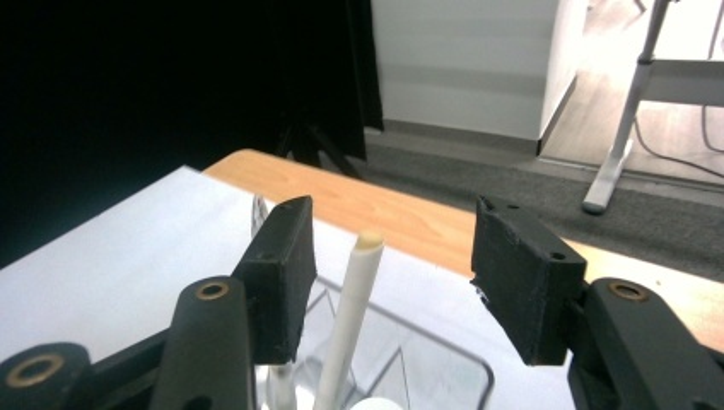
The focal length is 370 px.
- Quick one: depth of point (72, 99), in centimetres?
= 77.4
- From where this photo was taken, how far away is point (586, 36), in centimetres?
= 262.3
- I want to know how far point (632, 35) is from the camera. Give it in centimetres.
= 252.5
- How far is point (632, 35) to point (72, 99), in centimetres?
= 316.8
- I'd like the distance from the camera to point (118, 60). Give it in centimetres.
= 84.1
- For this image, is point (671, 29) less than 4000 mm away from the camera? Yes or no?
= yes
